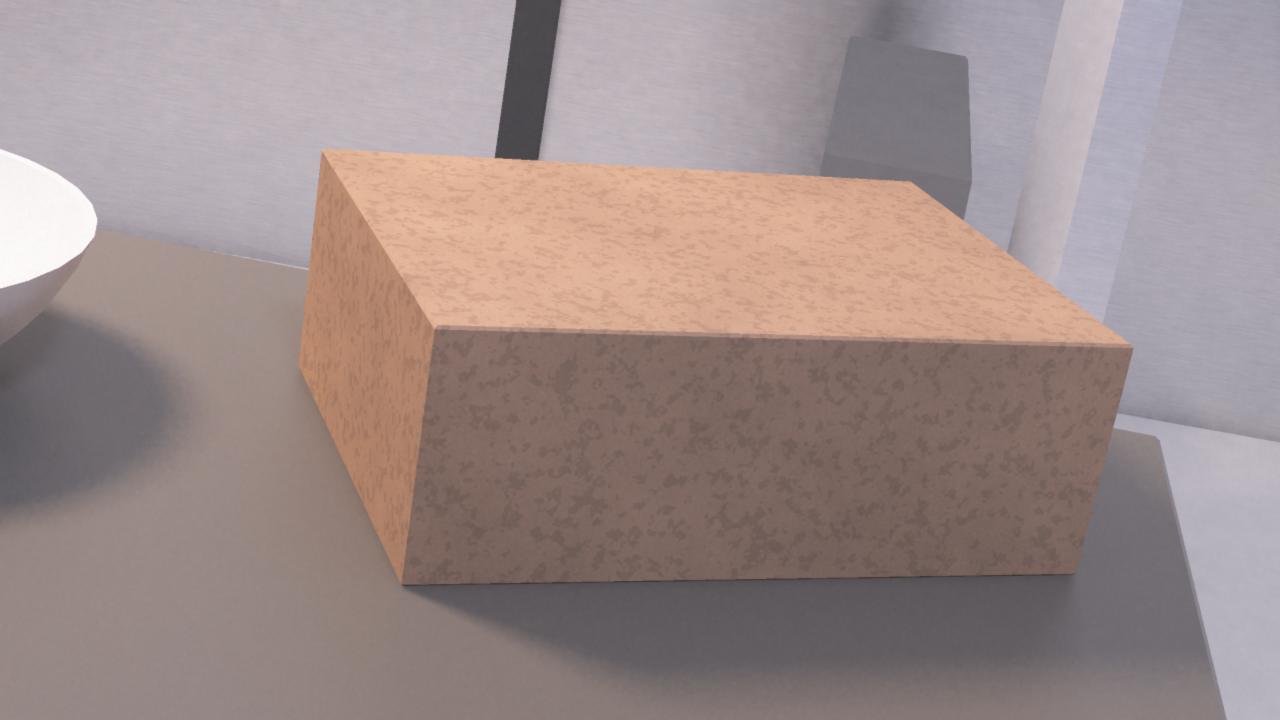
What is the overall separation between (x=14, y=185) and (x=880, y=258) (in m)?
0.255

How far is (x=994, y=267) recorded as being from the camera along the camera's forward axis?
0.611 meters

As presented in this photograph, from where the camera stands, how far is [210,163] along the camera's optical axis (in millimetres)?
2801

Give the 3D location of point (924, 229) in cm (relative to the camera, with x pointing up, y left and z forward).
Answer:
(3.8, -8.4, 63.5)

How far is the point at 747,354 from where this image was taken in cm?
52.9

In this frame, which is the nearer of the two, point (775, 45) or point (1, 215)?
point (1, 215)

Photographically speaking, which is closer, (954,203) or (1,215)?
(1,215)

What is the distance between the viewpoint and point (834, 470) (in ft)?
1.806

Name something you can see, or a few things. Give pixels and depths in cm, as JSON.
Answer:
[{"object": "box", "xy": [694, 376], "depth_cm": 52.6}]

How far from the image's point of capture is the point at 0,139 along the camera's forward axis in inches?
110.84

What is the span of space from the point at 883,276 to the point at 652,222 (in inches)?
2.59

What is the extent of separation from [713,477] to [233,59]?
7.582 ft

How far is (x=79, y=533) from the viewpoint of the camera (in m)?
0.523

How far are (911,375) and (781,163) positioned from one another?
2203 millimetres

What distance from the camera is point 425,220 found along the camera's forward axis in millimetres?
570

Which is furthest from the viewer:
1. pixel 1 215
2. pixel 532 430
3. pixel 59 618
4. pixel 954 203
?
pixel 954 203

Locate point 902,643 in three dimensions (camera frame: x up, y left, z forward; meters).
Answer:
(-0.070, -0.065, 0.537)

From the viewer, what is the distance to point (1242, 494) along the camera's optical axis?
2.614m
